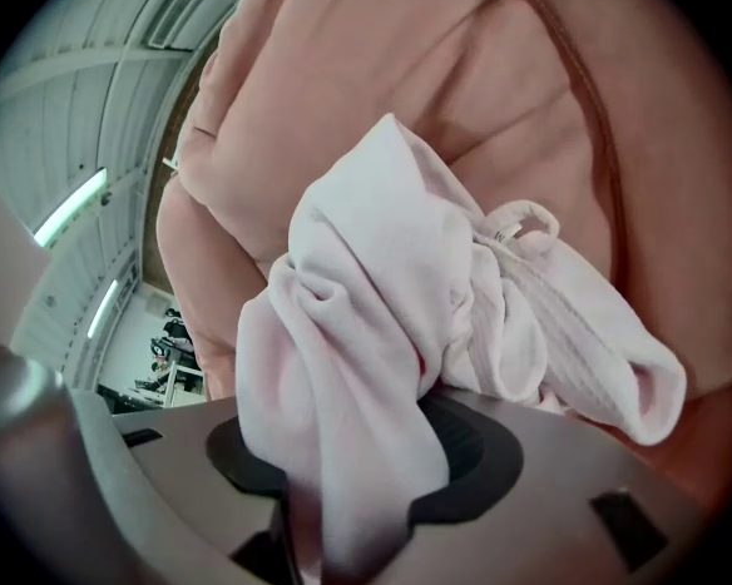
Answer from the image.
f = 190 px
The point at (199, 353) has a depth from the camera of 27.1 cm.
The camera sees the point at (208, 312) at a depth of 25.3 cm.
The segment joining the point at (197, 222) and the point at (212, 277) has a length of 8.8 cm.
In this image, the depth of the point at (204, 298) is roughly 24.7 cm.
